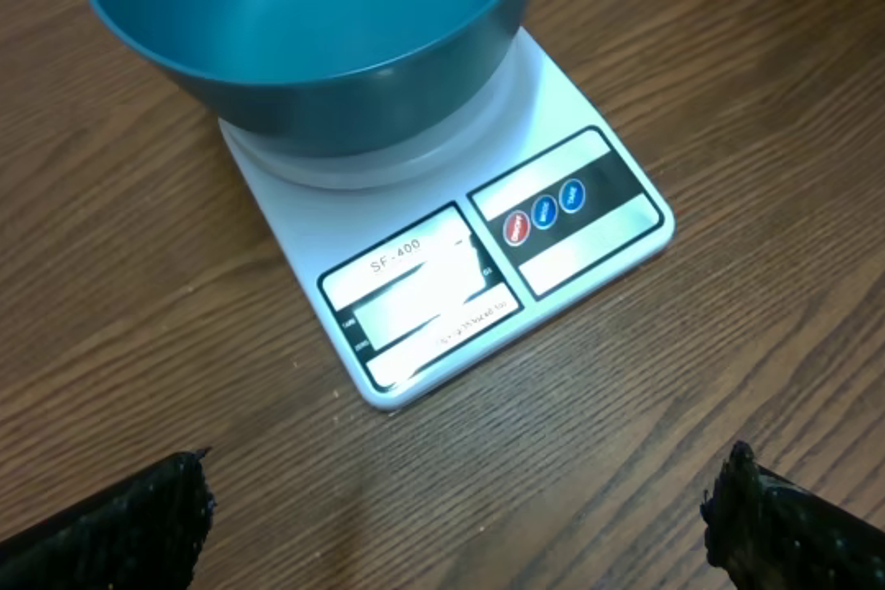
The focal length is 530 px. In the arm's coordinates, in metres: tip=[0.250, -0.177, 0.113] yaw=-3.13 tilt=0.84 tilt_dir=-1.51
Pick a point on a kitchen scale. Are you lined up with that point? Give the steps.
Kitchen scale: at (454, 231)
Going straight down, the gripper lands at: (483, 499)
Offset right in the picture ≈ -0.012 m
Offset up in the picture ≈ 0.105 m
Picture right, in the arm's axes = (cos(yaw), sin(yaw)) = (cos(-3.13), sin(-3.13)) = (-1.000, -0.012)
Picture up, in the arm's axes = (-sin(yaw), cos(yaw)) = (0.012, -1.000)
Move = offset right · picture right + offset up · picture up = -0.012 · (-1.000, -0.012) + 0.105 · (0.012, -1.000) = (0.013, -0.105) m
New position = tip + move = (0.250, -0.177) + (0.013, -0.105) = (0.263, -0.282) m
Distance to move = √(0.013² + (-0.105)²) = 0.106 m
Lined up (within 0.02 m)? 0.106 ≥ 0.02, so no
